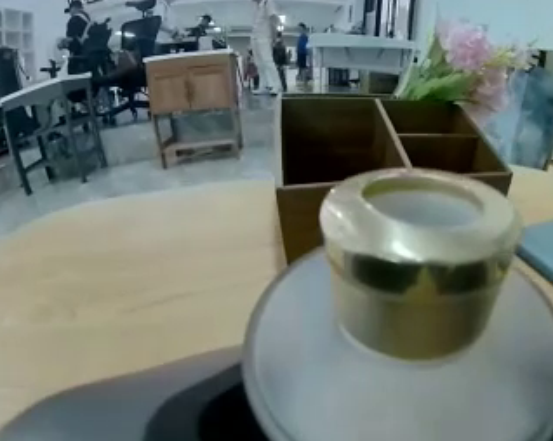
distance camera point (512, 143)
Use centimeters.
109.6cm
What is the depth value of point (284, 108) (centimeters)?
23.0cm
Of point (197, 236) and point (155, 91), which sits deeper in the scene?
Point (155, 91)
